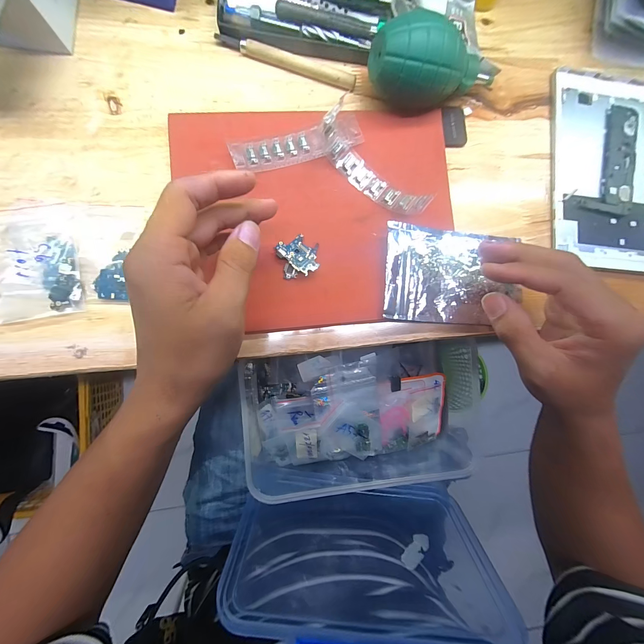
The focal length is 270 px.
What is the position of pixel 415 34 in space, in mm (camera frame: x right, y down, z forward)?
(70, -215, 205)

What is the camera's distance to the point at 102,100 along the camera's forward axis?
0.23 m

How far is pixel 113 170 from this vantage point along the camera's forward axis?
0.769 feet

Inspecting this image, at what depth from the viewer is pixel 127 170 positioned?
0.773 feet

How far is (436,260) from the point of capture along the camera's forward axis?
24.9 centimetres

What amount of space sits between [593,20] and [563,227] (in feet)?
0.73

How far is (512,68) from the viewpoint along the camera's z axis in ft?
0.92

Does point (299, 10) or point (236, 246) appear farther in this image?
point (299, 10)

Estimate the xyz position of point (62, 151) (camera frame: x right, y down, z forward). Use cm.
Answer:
(-21.8, -14.3, 23.1)

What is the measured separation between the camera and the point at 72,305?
221mm

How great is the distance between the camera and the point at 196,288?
0.495ft

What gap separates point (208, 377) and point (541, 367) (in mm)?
216

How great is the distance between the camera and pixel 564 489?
10.29 inches

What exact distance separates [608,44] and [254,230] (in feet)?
1.39

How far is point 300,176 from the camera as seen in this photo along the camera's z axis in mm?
245

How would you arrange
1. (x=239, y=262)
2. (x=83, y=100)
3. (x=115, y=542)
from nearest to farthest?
(x=239, y=262) < (x=115, y=542) < (x=83, y=100)

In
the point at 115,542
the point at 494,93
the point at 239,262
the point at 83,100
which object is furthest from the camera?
the point at 494,93

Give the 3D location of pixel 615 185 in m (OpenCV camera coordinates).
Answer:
(0.293, -0.136, 0.274)

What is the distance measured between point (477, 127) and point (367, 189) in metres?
0.14

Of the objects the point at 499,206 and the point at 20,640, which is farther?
the point at 499,206

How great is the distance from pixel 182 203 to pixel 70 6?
26.2 cm

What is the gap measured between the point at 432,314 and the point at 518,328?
0.07 meters
